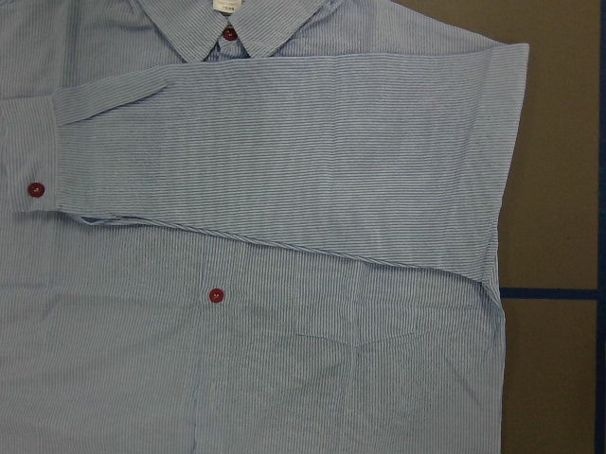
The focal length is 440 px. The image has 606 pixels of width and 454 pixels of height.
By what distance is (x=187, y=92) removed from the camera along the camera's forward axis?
15.63 inches

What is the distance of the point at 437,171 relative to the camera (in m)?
0.404

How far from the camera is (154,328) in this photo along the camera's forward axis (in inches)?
15.30

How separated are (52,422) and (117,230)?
0.177m

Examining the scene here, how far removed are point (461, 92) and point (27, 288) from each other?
0.431m

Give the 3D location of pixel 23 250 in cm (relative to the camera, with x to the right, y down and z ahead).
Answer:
(-24.9, 2.2, 38.8)

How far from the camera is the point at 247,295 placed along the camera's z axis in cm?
39.2

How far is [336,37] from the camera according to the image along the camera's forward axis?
408 mm

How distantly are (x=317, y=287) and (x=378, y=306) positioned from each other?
5.8 centimetres

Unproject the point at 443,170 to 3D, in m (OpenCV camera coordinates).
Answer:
(0.129, -0.051, 0.405)

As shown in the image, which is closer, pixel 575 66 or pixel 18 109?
pixel 18 109

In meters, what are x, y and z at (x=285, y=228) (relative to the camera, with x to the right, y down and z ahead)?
(-0.017, 0.003, 0.395)

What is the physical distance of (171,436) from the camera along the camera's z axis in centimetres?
38.5

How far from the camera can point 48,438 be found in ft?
1.249

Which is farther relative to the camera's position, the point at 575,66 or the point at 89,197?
the point at 575,66

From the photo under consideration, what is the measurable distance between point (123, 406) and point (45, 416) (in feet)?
0.222

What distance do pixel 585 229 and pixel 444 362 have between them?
18.3 centimetres

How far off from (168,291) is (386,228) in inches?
8.04

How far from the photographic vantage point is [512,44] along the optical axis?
0.406 meters

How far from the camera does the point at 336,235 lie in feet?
1.294
